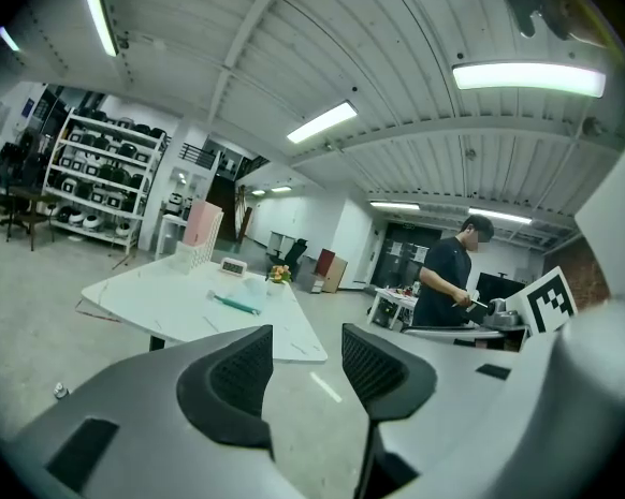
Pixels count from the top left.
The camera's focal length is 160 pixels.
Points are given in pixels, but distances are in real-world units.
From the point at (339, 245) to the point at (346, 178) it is 1.68 m.
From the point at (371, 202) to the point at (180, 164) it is 5.36 m.
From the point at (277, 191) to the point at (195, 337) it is 5.47 m.
